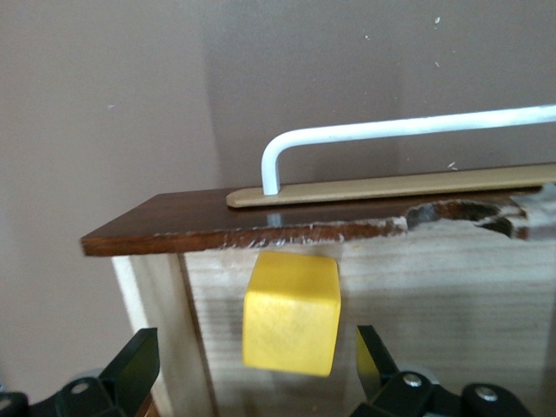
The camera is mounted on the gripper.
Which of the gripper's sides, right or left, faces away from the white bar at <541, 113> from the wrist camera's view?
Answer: left
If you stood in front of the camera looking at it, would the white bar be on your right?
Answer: no
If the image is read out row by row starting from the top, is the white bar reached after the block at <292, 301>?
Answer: no
